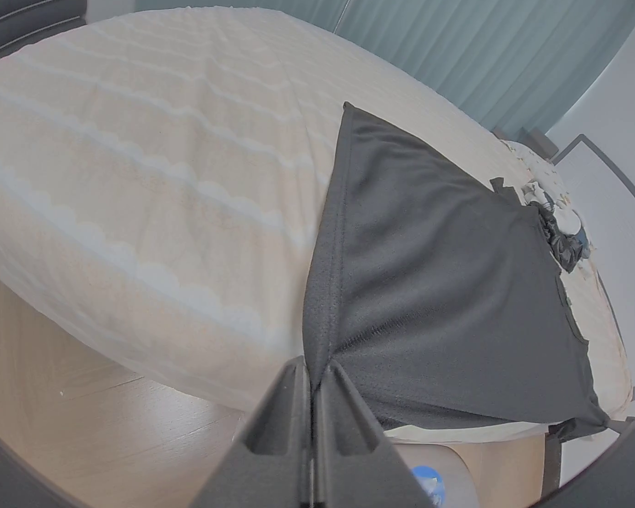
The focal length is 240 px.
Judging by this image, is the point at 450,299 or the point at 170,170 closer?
the point at 170,170

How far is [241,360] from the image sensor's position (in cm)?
13.4

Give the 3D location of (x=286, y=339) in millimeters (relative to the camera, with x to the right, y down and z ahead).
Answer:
(-19, 52, 141)

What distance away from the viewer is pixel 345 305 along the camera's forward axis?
15.3 centimetres

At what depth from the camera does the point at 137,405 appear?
14.23 inches

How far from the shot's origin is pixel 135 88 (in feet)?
0.610

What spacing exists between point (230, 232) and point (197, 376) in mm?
100

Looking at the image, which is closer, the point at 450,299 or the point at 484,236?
the point at 450,299

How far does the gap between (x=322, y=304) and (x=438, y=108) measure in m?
0.938

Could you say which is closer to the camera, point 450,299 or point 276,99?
point 450,299

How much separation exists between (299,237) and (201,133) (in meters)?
0.137

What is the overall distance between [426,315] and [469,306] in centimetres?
5.9

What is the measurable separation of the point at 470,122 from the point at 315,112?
109.5 centimetres

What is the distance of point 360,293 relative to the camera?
163 millimetres

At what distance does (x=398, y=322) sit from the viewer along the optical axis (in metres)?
0.163

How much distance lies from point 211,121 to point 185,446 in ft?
1.869

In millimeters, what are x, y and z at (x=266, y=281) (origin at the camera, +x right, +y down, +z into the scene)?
(-32, 18, 151)

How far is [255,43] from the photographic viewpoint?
37.7cm

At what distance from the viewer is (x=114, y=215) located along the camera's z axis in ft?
0.408

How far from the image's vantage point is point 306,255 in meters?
0.172

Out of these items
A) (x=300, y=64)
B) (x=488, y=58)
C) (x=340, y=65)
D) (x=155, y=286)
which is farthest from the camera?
(x=488, y=58)

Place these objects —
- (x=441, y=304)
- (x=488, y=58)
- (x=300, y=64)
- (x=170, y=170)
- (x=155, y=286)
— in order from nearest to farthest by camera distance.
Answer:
(x=155, y=286) < (x=170, y=170) < (x=441, y=304) < (x=300, y=64) < (x=488, y=58)

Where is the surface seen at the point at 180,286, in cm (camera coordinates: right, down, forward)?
(-8.1, 2.0, 12.9)
